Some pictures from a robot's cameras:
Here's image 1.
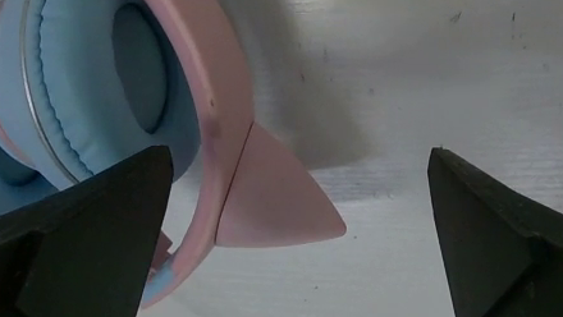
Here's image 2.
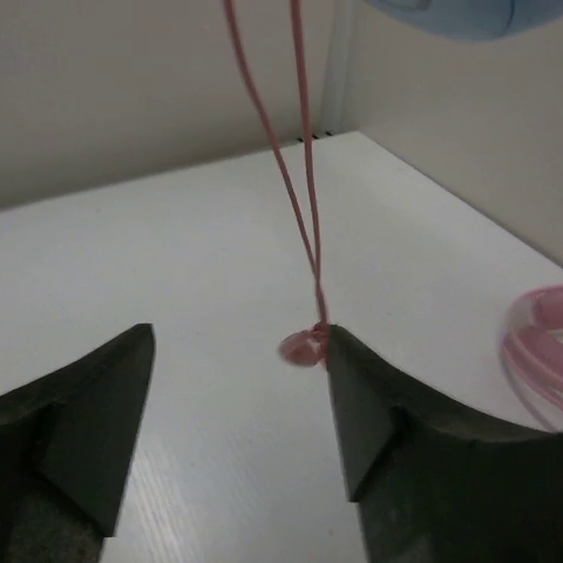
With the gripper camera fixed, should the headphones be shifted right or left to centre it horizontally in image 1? right
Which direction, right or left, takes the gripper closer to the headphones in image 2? right
